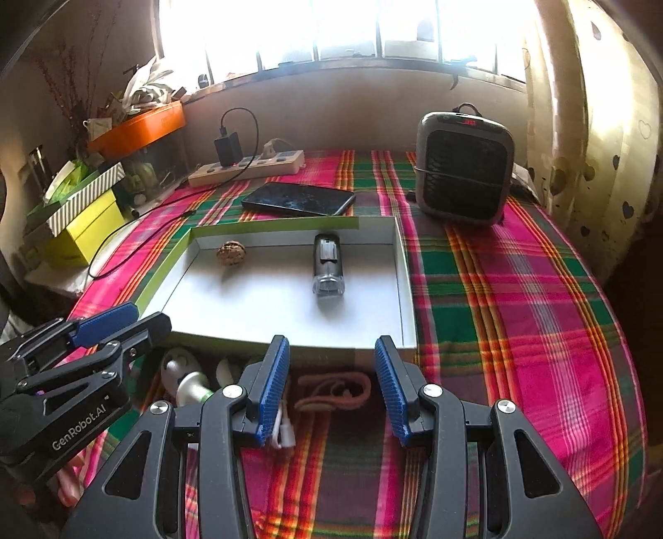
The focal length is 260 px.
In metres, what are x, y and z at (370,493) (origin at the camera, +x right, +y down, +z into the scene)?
(0.024, 0.129, 0.111)

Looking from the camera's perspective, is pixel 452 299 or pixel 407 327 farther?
pixel 452 299

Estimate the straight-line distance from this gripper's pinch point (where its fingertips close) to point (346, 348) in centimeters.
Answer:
2.1

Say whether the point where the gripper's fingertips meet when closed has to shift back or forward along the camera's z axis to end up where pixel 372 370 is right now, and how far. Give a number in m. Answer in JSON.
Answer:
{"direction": "forward", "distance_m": 0.035}

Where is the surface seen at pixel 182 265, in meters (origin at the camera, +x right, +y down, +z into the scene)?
(-0.171, -0.014, 0.261)

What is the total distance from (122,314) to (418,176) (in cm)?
32.5

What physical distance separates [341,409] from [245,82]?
665 mm

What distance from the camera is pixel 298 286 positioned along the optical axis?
235mm

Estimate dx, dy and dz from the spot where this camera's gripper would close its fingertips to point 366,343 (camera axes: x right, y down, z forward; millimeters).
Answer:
(26, 13, 57)

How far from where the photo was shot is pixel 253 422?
6.9 cm

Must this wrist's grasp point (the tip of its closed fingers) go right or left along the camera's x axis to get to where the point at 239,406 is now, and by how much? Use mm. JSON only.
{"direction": "left", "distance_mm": 31}

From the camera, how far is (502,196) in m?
0.231

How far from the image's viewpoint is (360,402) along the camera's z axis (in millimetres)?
143

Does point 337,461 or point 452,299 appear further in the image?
point 452,299

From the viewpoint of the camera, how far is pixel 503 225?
0.281 meters

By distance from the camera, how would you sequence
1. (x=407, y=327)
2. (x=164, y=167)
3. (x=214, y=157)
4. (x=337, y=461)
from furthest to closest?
1. (x=214, y=157)
2. (x=164, y=167)
3. (x=407, y=327)
4. (x=337, y=461)

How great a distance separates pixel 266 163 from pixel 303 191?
148 millimetres

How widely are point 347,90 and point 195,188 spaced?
1.294 ft

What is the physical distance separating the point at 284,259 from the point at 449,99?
0.509 meters

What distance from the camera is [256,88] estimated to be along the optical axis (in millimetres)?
462

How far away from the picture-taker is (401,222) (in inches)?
11.71

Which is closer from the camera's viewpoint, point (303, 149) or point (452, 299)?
point (452, 299)

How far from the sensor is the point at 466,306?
200 millimetres

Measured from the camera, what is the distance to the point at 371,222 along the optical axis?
250mm

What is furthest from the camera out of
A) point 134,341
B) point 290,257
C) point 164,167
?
point 164,167

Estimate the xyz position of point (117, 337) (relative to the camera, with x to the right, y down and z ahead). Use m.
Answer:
(-0.113, 0.032, 0.099)

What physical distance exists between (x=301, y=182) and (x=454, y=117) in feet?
0.881
